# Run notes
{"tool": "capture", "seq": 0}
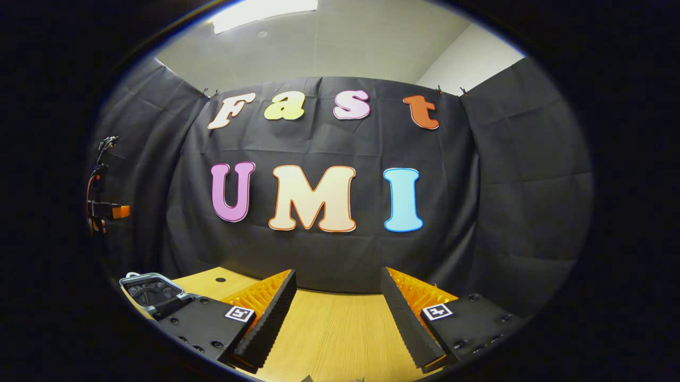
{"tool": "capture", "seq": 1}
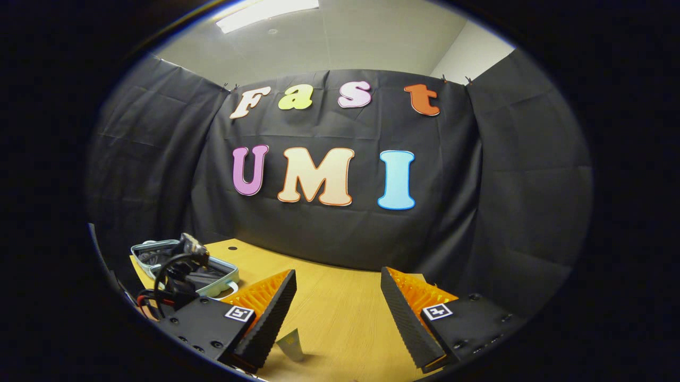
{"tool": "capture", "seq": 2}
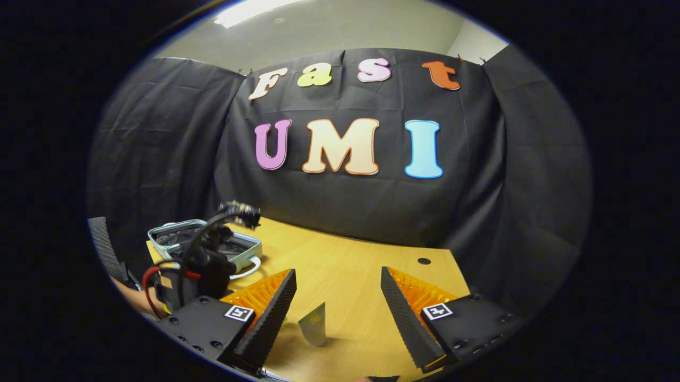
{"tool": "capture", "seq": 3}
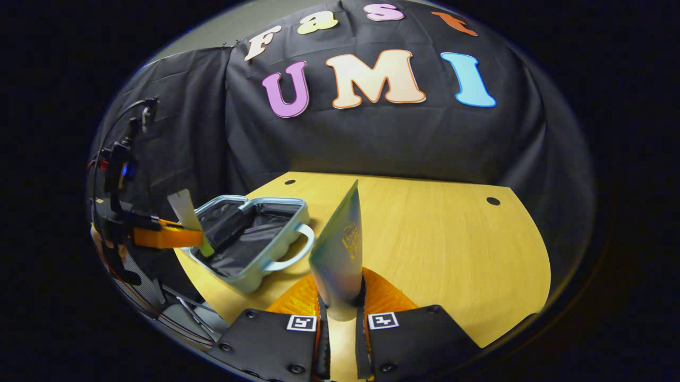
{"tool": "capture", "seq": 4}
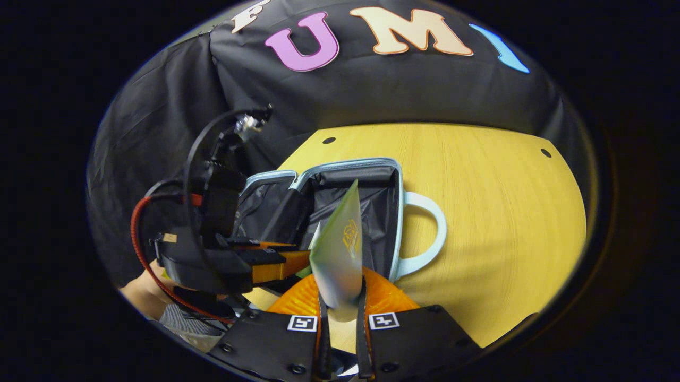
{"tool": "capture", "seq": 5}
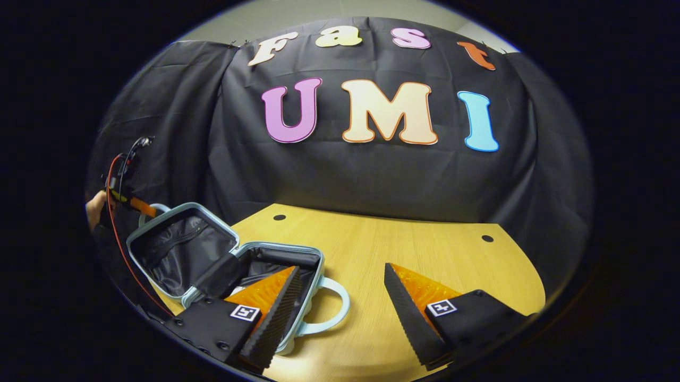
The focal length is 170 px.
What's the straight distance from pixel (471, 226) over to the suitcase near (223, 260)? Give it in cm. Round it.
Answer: 90 cm
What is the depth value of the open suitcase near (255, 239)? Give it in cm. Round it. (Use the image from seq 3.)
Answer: 43 cm
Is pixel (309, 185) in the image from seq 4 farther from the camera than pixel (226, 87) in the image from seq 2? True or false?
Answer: false
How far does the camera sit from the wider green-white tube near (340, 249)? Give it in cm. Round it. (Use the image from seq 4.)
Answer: 8 cm
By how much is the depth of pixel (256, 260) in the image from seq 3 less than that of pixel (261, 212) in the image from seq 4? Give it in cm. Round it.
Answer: 14 cm
